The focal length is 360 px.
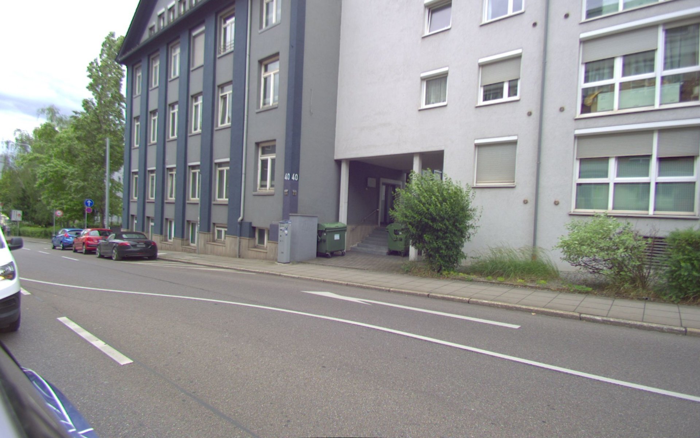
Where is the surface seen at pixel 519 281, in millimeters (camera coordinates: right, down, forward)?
(4613, 1644, 9587)

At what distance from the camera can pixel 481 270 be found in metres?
10.6

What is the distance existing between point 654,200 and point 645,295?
3.40 meters

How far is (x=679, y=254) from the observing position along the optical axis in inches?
297

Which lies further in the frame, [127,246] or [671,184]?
[127,246]

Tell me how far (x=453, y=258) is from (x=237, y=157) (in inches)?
452

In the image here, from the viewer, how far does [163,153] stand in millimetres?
23245

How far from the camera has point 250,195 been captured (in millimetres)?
17021

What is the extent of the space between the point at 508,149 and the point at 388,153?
4712 millimetres

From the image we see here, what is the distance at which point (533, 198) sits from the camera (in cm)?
1138

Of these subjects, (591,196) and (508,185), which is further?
(508,185)

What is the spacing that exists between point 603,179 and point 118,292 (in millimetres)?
12992

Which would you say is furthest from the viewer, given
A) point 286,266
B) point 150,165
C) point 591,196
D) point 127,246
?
point 150,165

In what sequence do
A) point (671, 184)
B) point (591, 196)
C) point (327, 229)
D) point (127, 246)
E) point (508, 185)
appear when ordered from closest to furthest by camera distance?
point (671, 184), point (591, 196), point (508, 185), point (327, 229), point (127, 246)

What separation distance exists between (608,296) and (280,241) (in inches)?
415

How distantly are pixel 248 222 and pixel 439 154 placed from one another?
909 centimetres

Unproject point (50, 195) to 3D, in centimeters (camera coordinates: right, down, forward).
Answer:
(-3316, -248, 4102)

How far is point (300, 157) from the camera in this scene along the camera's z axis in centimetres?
1547

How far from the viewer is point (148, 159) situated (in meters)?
25.1

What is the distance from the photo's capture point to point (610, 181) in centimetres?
1023

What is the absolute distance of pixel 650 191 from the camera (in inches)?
381

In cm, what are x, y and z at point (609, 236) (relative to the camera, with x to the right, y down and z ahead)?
(587, 40, 807)
